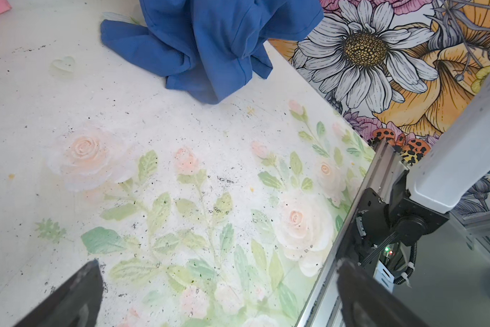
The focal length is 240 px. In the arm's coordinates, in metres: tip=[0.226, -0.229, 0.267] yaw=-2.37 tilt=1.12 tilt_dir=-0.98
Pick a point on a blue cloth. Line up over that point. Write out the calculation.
Blue cloth: at (217, 2)
Going straight down, the gripper lands at: (143, 308)
Gap right in the picture: about 0.024 m
Gap up in the picture: about 0.359 m
Picture right, in the arm's axes = (cos(yaw), sin(yaw)) = (cos(-2.37), sin(-2.37)) = (-0.717, -0.697)
Picture up, in the arm's axes = (-sin(yaw), cos(yaw)) = (0.697, -0.717)
Move = gap right * picture right + gap up * picture up = 0.024 * (-0.717, -0.697) + 0.359 * (0.697, -0.717) = (0.233, -0.274) m
Target = tip + move = (0.226, -0.229) + (0.233, -0.274) = (0.459, -0.503) m
Distance to move = sqrt(0.233^2 + (-0.274)^2) = 0.360 m
Lined up to begin with (within 0.02 m)? 0.360 >= 0.02, so no
